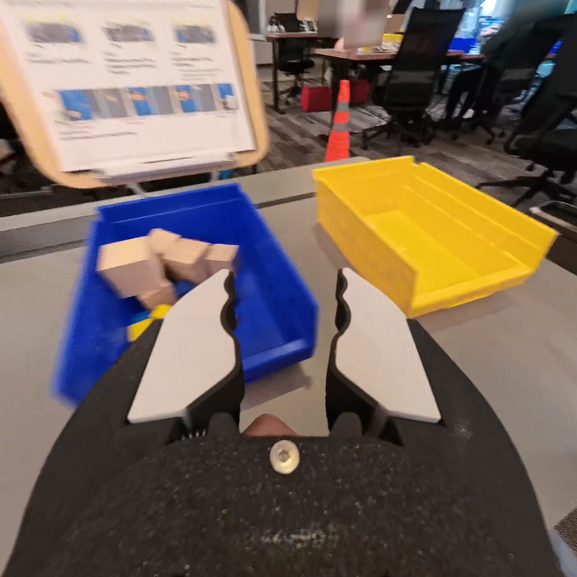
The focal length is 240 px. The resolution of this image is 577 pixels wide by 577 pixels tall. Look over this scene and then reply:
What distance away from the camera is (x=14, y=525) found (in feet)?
0.652

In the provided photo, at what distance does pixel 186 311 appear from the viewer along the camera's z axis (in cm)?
9.4

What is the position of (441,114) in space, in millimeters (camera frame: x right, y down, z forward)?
(2174, -2478, 3450)

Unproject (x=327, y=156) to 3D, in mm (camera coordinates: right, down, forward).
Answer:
(306, -1050, 1921)

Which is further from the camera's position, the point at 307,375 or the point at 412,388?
the point at 307,375

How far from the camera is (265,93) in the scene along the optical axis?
4856 millimetres

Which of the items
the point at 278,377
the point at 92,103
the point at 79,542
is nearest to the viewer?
the point at 79,542

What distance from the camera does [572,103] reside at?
1301 millimetres

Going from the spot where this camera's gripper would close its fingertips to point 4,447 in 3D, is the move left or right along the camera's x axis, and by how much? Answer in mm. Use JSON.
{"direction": "left", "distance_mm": 274}

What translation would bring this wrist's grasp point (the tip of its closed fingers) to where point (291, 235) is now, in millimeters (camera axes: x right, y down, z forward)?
(6, -94, 330)

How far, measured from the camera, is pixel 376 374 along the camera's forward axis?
70mm

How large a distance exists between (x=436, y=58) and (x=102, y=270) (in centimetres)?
308.4

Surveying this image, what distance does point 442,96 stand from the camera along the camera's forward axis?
3.855 m

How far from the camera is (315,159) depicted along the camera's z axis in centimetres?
251.6

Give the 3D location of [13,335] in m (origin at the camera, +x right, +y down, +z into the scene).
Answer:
(-0.364, 0.063, 0.320)

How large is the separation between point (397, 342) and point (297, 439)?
4.7 centimetres

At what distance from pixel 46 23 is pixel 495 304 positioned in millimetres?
711

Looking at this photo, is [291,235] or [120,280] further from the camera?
[291,235]

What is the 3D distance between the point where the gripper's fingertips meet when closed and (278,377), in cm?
18.0

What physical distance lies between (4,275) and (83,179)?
218 mm

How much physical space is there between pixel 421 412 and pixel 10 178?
3271mm

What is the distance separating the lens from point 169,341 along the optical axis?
0.081 meters

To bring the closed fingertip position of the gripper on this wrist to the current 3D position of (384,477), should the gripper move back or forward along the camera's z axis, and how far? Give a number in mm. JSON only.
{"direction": "back", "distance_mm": 97}

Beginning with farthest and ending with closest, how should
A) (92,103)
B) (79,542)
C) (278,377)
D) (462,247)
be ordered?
1. (462,247)
2. (92,103)
3. (278,377)
4. (79,542)

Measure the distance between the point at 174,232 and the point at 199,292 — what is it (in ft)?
1.141

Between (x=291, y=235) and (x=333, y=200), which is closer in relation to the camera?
(x=333, y=200)

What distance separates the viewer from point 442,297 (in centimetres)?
29.8
